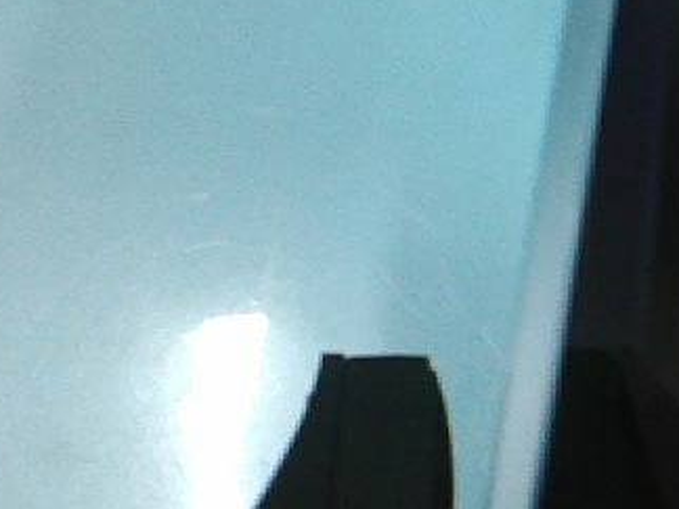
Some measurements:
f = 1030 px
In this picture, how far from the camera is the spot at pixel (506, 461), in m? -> 0.094 m
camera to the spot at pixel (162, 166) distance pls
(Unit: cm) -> 21.6 cm
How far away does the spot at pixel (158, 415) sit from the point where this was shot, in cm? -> 22.2 cm
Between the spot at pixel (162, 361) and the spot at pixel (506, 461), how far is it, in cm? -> 13.7 cm
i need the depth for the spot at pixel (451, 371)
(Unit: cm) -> 23.8 cm
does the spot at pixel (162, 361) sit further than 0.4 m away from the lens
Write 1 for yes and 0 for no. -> 0
